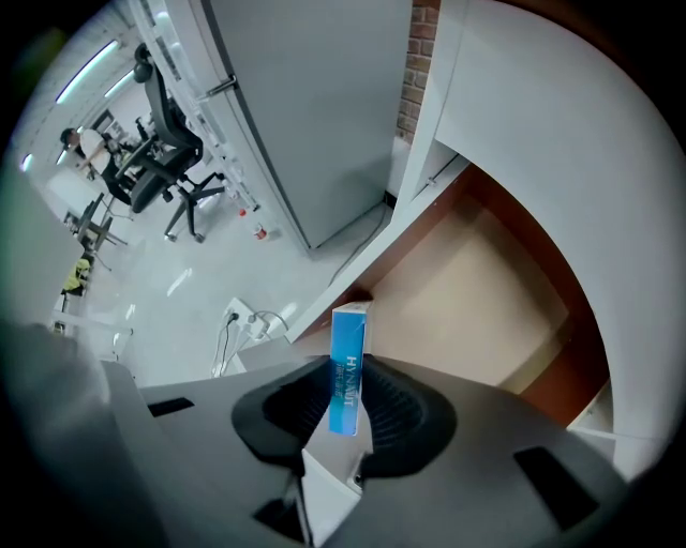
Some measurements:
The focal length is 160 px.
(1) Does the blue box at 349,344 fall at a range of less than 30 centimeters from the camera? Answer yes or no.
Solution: Yes
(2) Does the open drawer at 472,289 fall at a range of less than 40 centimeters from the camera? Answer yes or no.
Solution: Yes
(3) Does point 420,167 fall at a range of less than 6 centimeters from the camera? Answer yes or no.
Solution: No
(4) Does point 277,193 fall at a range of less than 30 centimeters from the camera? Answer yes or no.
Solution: No
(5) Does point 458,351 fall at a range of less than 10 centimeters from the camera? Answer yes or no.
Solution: No
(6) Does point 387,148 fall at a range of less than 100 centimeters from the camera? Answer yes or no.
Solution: Yes
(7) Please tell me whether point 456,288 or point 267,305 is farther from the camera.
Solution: Point 267,305
